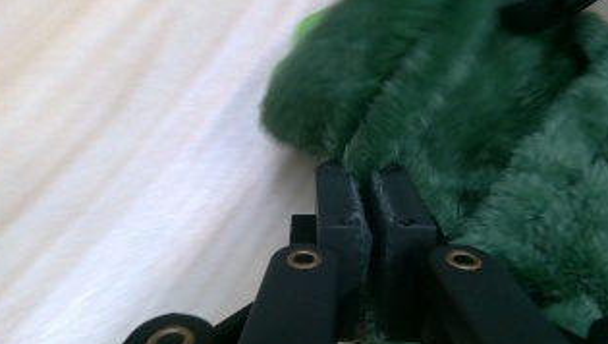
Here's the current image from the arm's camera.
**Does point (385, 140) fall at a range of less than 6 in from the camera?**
yes

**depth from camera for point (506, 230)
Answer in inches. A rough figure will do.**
Maybe 4 in.

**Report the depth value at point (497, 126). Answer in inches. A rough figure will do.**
That's 5 in.

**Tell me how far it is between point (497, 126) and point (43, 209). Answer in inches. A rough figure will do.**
It's about 6 in.

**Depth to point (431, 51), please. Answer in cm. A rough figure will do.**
Around 10 cm.

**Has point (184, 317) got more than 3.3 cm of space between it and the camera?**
yes

